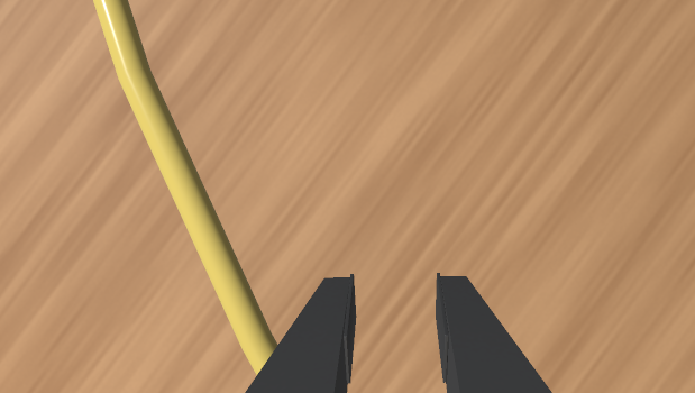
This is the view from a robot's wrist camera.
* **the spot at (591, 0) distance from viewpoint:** 11 centimetres
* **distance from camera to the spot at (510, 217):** 11 centimetres
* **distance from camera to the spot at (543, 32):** 11 centimetres
